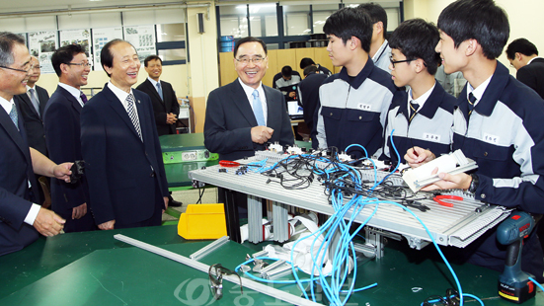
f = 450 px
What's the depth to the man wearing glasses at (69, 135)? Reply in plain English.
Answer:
That's 8.4 ft.
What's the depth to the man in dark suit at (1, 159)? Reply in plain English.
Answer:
That's 5.8 ft.
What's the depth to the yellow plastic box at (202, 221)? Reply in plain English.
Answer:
That's 5.7 ft.
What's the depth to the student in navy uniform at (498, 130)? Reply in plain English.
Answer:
That's 4.8 ft.
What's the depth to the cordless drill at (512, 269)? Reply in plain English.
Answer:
That's 4.2 ft.
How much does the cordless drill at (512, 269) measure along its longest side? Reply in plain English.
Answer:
close to 0.9 ft
